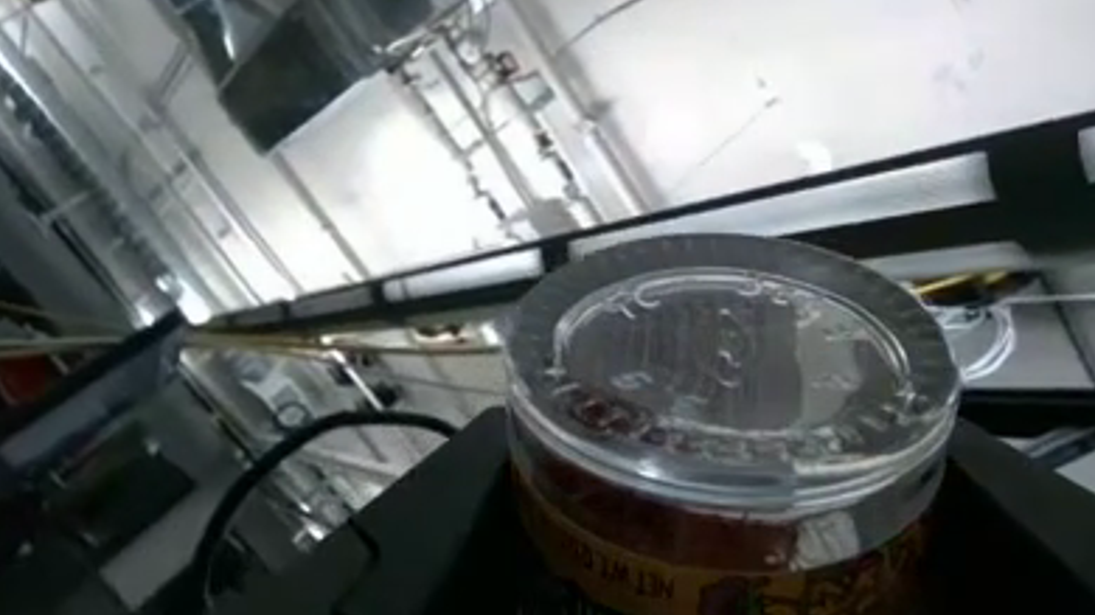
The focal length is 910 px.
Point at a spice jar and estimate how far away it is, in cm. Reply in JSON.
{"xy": [725, 504], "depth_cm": 7.1}
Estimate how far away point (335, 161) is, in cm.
329.9
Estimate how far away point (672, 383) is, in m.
0.08
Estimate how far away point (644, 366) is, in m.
0.08
